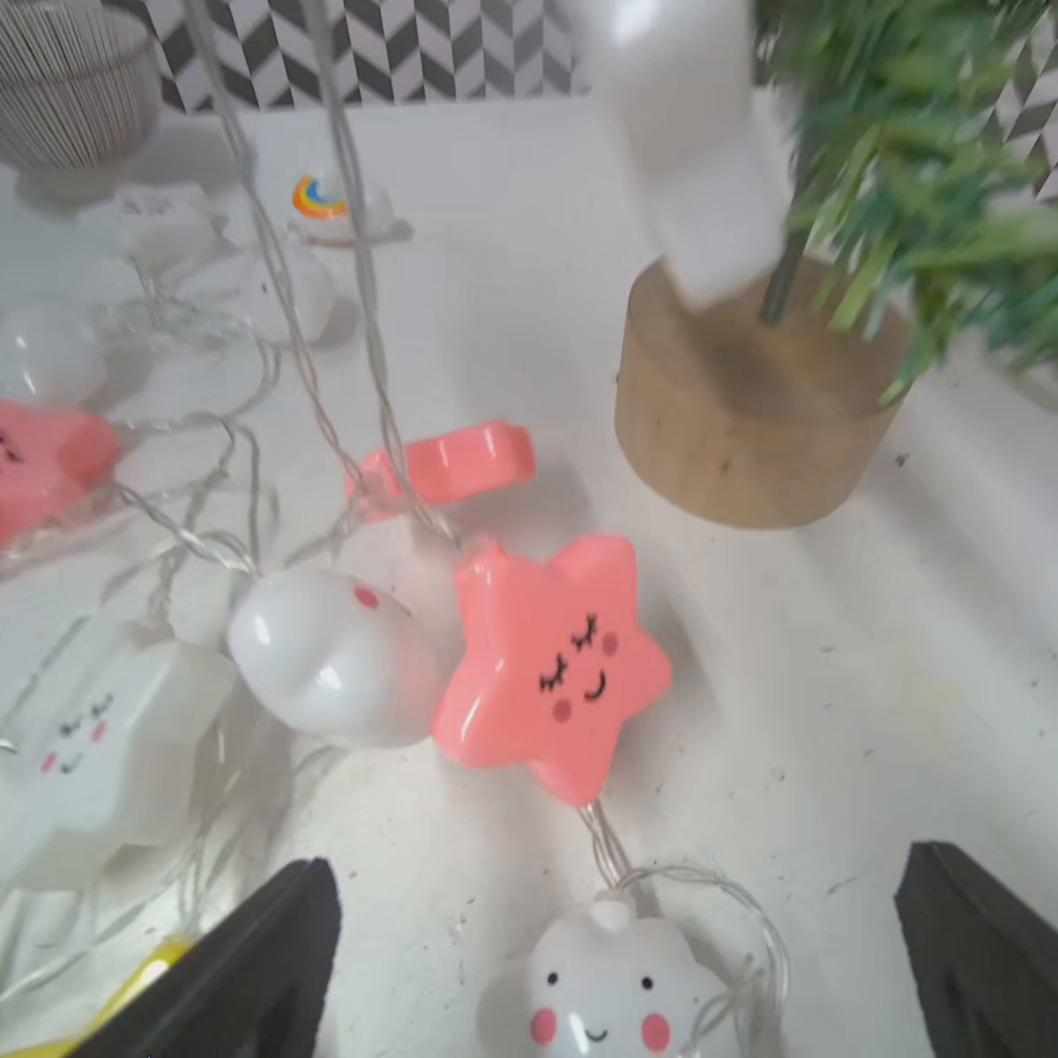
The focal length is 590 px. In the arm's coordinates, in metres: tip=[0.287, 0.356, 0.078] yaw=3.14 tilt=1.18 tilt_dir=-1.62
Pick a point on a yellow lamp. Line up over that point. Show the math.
Yellow lamp: pixel (140, 979)
Spot straight below the gripper: (519, 952)
Error right in the image: about -0.050 m
Error up in the image: about -0.015 m
Image right, in the arm's axes = (cos(yaw), sin(yaw)) = (cos(3.14), sin(3.14)) = (-1.000, 0.002)
Image up, in the arm's axes = (-sin(yaw), cos(yaw)) = (-0.002, -1.000)
Move = error right * image right + error up * image up = -0.050 * (-1.000, 0.002) + (-0.015) * (-0.002, -1.000) = (0.050, 0.015) m
New position = tip + move = (0.287, 0.356) + (0.050, 0.015) = (0.337, 0.371) m
Length of the move = sqrt(0.050^2 + 0.015^2) = 0.052 m
Lined up to begin with (within 0.02 m)? 0.052 >= 0.02, so no
